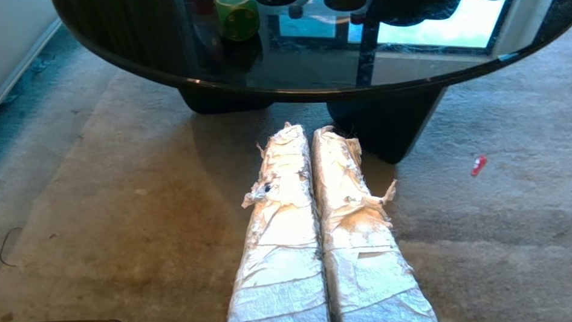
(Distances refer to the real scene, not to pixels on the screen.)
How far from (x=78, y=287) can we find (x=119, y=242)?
116 mm

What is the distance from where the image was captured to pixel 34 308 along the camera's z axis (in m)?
0.746

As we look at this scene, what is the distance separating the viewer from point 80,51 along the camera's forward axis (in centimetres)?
128.1

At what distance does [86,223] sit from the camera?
863 millimetres

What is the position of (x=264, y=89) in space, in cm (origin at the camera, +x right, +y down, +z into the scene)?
(-2.6, -8.2, 45.3)

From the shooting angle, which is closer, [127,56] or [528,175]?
[127,56]

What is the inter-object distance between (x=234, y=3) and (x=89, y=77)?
35.74 inches

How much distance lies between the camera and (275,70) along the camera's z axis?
47.6 centimetres

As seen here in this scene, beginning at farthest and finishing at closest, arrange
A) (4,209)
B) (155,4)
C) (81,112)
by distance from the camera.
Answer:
(81,112)
(4,209)
(155,4)

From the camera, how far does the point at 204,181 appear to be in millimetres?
923

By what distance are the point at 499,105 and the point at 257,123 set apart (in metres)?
0.645

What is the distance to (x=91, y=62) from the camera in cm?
123.8

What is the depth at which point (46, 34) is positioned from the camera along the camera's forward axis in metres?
1.047

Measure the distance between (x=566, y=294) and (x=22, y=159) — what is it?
126.2 centimetres

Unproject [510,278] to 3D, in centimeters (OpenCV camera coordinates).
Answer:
(42.6, 22.5, 74.8)

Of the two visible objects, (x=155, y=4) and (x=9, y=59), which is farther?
(x=9, y=59)

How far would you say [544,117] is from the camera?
39.66 inches

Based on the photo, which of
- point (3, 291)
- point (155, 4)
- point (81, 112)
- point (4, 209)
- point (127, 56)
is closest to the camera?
point (127, 56)

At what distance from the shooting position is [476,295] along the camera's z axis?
73.2 centimetres

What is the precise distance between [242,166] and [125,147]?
0.322 meters

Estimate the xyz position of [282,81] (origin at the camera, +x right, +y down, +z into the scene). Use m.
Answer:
(-0.006, -0.094, 0.461)

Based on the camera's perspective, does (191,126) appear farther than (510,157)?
Yes

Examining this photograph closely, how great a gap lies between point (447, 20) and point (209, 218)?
599mm
